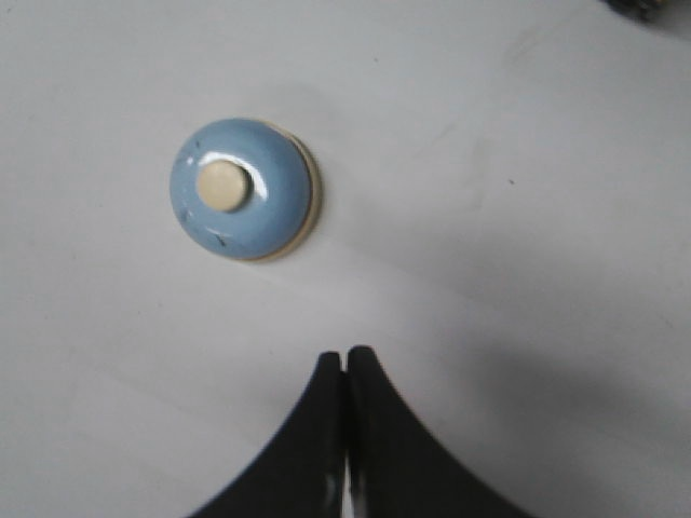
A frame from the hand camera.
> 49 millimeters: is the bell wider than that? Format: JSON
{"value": true}
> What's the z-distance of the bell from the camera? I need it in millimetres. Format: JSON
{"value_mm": 204}
